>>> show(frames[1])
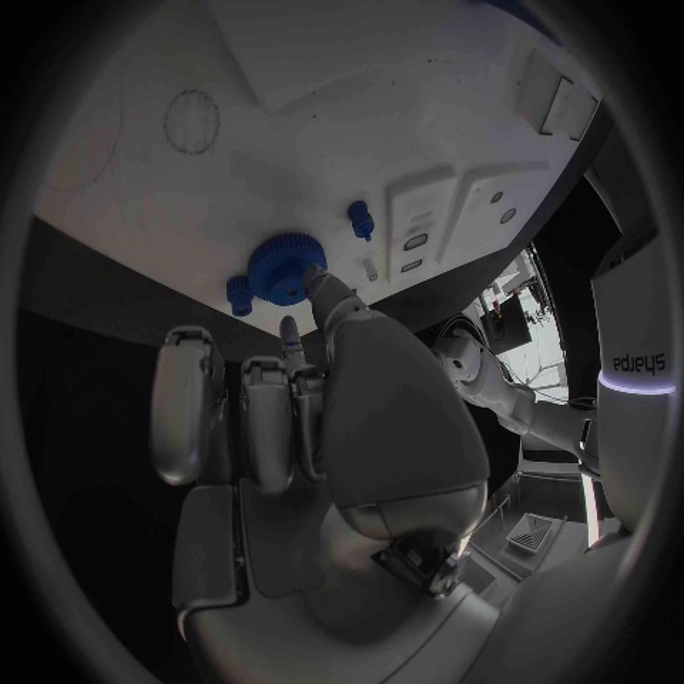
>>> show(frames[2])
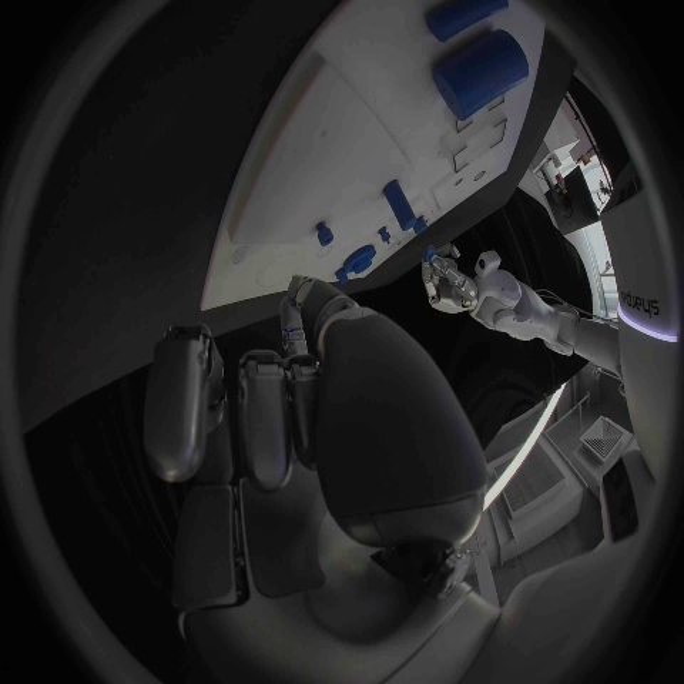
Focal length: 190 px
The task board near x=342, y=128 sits 0.081 m from the camera.
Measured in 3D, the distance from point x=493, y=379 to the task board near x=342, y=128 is 1.266 m.
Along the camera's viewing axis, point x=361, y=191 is 0.143 m out.
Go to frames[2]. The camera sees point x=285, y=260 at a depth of 0.207 m.
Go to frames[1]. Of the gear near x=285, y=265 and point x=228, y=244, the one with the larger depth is the gear near x=285, y=265.
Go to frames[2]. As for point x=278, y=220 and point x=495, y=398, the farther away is point x=495, y=398.
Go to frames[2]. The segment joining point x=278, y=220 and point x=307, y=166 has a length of 0.040 m.
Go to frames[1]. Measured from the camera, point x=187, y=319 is 0.146 m away.
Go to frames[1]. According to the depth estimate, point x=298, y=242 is 0.116 m from the camera.
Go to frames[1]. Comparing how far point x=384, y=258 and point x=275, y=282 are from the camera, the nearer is point x=275, y=282.
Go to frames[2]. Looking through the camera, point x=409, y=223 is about 0.149 m away.
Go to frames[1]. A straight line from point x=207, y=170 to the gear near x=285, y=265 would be 0.069 m long.
